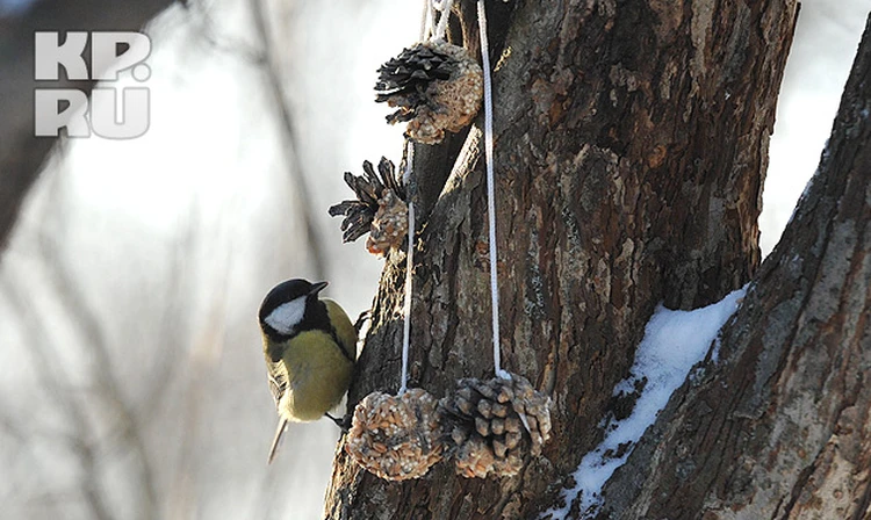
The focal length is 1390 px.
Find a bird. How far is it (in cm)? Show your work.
Position in the image: (304, 353)
Endpoints: (274, 457), (302, 279)
Size in pixels = √((302 - 274)² + (457 - 279)²) = 180 px
Actual size ≈ 12.0 cm
Distance from the camera = focal length × actual size / size in pixels = 1390 × 12.0 / 180 = 92.7 cm
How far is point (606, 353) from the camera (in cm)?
72.9
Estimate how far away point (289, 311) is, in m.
0.938
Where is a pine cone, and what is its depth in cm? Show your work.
Position in the image: (496, 425)
Endpoints: (454, 443), (549, 399)
Size in pixels = √((549 - 454)² + (443 - 399)²) = 105 px
Actual size ≈ 5.1 cm
Distance from the camera = focal length × actual size / size in pixels = 1390 × 5.1 / 105 = 67.5 cm
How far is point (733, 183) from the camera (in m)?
0.755
